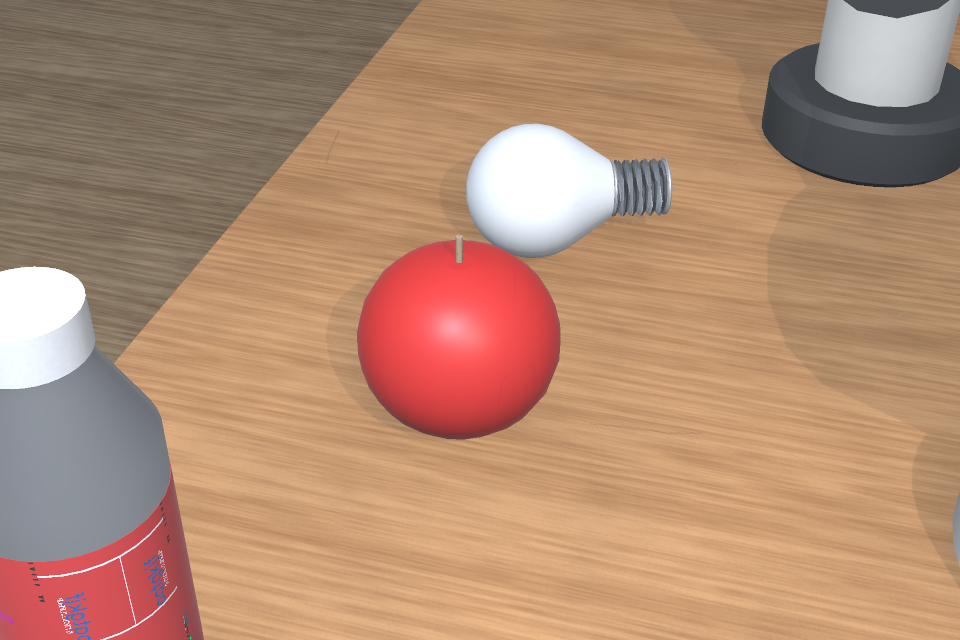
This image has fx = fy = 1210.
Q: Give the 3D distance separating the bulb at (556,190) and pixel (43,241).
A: Estimated: 165.3 centimetres.
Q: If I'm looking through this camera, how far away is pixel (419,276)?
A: About 41.9 centimetres from the camera.
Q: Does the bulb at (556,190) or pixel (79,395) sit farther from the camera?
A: It would be the bulb at (556,190).
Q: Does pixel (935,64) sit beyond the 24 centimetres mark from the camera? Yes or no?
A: yes
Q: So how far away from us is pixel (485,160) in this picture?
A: Around 52.1 centimetres.
